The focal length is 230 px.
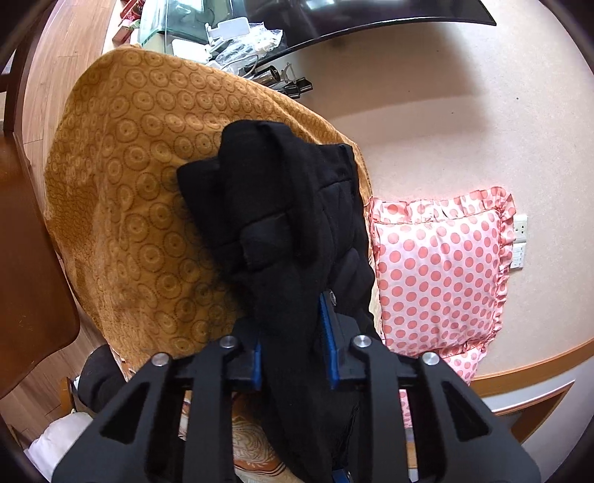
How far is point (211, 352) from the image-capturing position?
0.071m

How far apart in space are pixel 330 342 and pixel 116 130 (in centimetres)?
12.1

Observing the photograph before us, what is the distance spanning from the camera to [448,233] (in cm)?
48.8

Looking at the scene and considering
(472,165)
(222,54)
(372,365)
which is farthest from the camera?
(472,165)

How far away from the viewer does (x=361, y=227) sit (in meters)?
0.232

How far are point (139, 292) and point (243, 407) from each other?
81 millimetres

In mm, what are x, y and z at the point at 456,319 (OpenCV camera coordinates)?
(469, 225, 521)

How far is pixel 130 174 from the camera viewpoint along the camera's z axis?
0.069 metres

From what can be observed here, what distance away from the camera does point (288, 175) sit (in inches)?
3.43

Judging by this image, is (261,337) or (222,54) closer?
(261,337)

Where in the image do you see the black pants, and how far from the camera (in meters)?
(282, 238), 0.089 meters

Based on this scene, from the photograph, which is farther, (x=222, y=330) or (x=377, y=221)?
(x=377, y=221)

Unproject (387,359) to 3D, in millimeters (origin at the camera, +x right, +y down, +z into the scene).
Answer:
(31, 40, 67)

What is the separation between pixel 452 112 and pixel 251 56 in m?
0.562

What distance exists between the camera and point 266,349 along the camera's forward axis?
0.277ft

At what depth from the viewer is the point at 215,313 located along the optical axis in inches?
3.89

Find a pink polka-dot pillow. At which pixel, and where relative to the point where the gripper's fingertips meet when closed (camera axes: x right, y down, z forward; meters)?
[442,275], offset (0.373, 0.049, 0.366)

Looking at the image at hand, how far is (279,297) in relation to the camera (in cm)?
8.9

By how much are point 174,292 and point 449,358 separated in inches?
33.87
